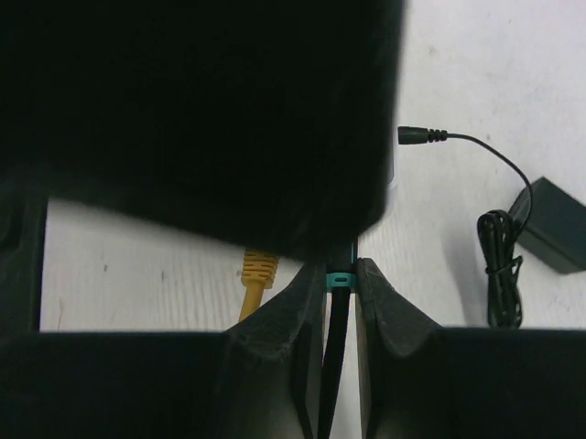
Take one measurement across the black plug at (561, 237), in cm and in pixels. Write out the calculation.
Physical size ≈ 4.0 cm
Endpoints: (544, 262), (584, 205)
Size in pixels = √((584 − 544)² + (262 − 205)²) = 70 px
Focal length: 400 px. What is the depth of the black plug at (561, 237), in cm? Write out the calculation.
Depth = focal length × physical size ÷ size in pixels = 400 × 4.0 ÷ 70 = 22.9 cm
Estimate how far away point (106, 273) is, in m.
0.219
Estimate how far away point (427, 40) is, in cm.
27.4
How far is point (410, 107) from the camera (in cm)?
26.0
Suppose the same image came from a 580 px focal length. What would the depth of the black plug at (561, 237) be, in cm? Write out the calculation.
Depth = focal length × physical size ÷ size in pixels = 580 × 4.0 ÷ 70 = 33.1 cm
